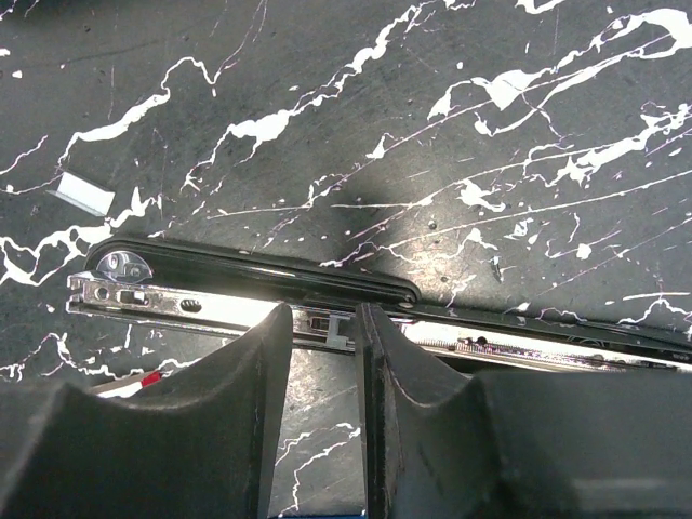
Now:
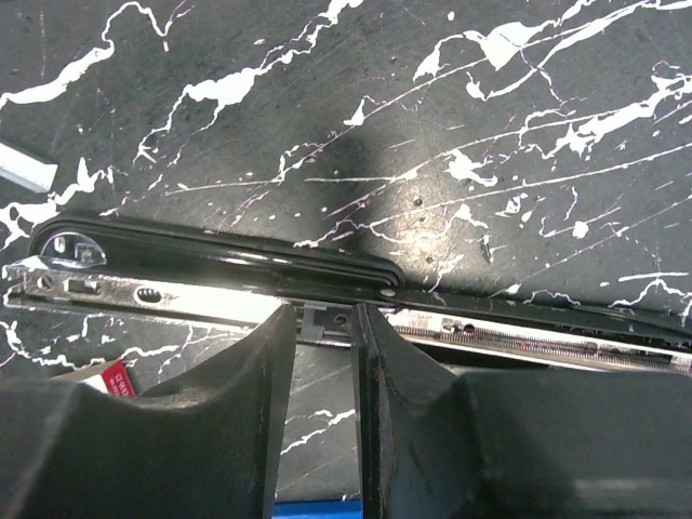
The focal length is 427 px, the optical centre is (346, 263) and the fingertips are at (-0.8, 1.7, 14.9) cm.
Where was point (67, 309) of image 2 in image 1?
[118, 316]
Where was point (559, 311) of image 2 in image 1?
[567, 327]
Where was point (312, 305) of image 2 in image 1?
[337, 316]
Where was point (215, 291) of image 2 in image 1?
[248, 302]
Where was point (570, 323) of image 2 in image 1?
[579, 335]
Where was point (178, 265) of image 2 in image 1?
[216, 280]
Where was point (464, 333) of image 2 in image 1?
[477, 345]
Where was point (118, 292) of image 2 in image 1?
[164, 302]
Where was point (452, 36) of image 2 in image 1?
[461, 82]
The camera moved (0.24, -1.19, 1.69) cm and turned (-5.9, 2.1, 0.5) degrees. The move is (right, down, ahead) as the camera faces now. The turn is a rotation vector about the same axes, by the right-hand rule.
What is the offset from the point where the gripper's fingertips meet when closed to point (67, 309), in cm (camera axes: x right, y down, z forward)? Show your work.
Match in image 1: (118, 316)
Lens distortion: small
Corrected for the turn = (118, 316) rotated by (5.9, -2.1, -0.5) degrees = (100, 274)
Parallax in y = 274 - 309 = -35 px
Pixels from centre = 274 - 263 = 11 px
Depth = (focal length * move down - pixels from centre * move ahead) / parallax = (427 * (-1.19) - 11 * 1.69) / (-35) = (-508.13 - 18.59) / (-35) = -526.72 / (-35) = 15.0 cm
Right of the camera: about -9.9 cm
Down from the camera: about 1.7 cm
From the fingertips = (right, down, depth) - fingertips = (-9.9, 1.7, 15.0) - (-0.8, 1.7, 14.9) = (-9.1, 0.0, 0.1) cm
If I closed now, would that point be between the fingertips? no
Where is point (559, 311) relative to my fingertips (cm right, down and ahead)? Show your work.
Match in image 1: (567, 327)
Lens distortion: small
Corrected for the turn = (567, 327) rotated by (5.9, -2.1, -0.5) degrees = (546, 280)
Parallax in y = 280 - 311 = -31 px
Pixels from centre = 280 - 263 = 17 px
Depth = (focal length * move down - pixels from centre * move ahead) / parallax = (427 * (-1.19) - 17 * 1.69) / (-31) = (-508.13 - 28.73) / (-31) = -536.86 / (-31) = 17.3 cm
Right of the camera = (x - centre x) * depth / focal length = (559 - 346) * 17.3 / 427 = 8.6 cm
Down from the camera = (y - centre y) * depth / focal length = (311 - 263) * 17.3 / 427 = 1.9 cm
From the fingertips = (right, down, depth) - fingertips = (8.6, 1.9, 17.3) - (-0.8, 1.7, 14.9) = (9.4, 0.2, 2.4) cm
If I closed now, would that point be between the fingertips? no
